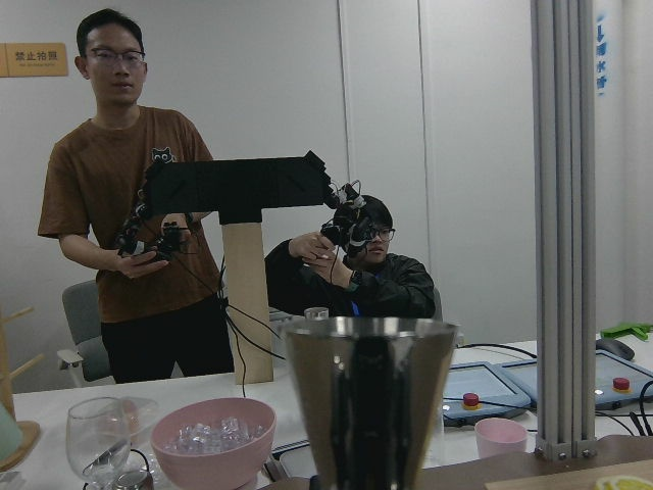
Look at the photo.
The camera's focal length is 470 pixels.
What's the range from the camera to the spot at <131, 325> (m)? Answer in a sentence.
From the lens, the spot at <131, 325> is about 1.50 m away.
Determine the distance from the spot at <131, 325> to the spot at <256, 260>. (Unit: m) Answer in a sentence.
The Euclidean distance from the spot at <131, 325> to the spot at <256, 260> measures 0.61 m.
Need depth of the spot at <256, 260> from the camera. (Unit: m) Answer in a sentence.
The distance from the camera to the spot at <256, 260> comes out to 1.14 m.
